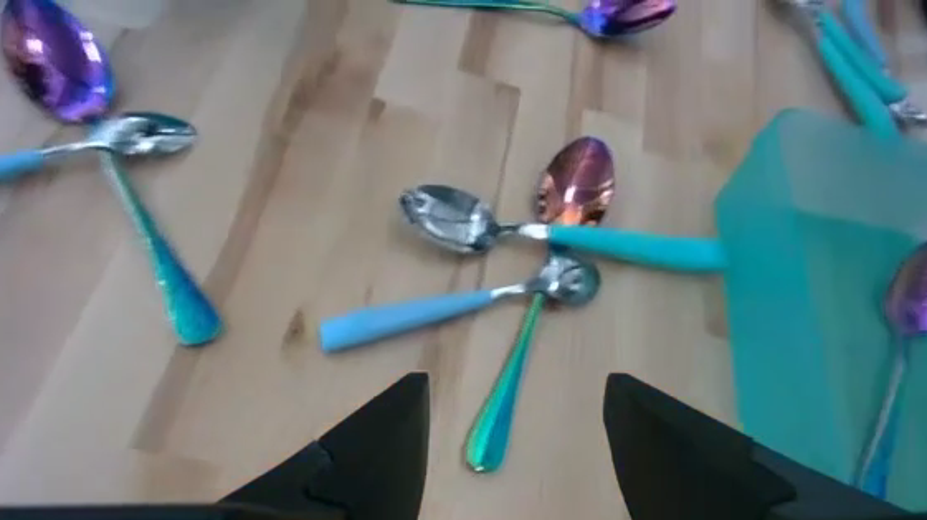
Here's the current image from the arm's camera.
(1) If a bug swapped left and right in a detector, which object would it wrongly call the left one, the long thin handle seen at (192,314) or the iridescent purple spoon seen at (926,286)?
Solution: the iridescent purple spoon
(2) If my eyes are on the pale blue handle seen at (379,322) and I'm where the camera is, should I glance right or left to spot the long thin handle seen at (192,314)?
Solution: left
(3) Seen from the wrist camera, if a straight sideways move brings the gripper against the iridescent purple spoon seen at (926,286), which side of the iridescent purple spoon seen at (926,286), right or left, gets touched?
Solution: left
